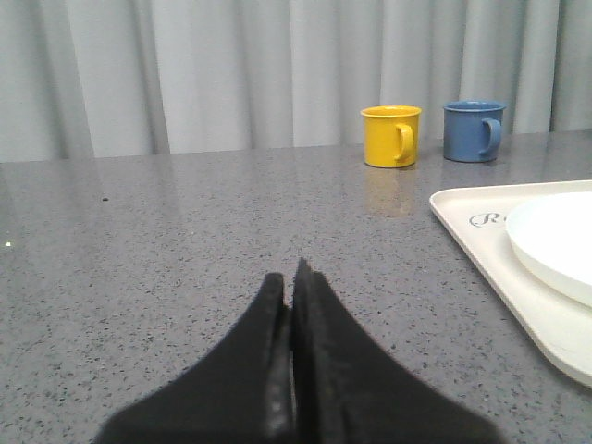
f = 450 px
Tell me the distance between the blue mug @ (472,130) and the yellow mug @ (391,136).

98mm

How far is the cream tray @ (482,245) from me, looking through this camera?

355mm

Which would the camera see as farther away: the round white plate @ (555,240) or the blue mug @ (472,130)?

the blue mug

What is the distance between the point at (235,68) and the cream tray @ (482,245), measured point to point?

477mm

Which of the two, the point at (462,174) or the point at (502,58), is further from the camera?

the point at (502,58)

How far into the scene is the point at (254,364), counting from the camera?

73mm

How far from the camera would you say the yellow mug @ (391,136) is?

565mm

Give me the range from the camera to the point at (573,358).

232mm

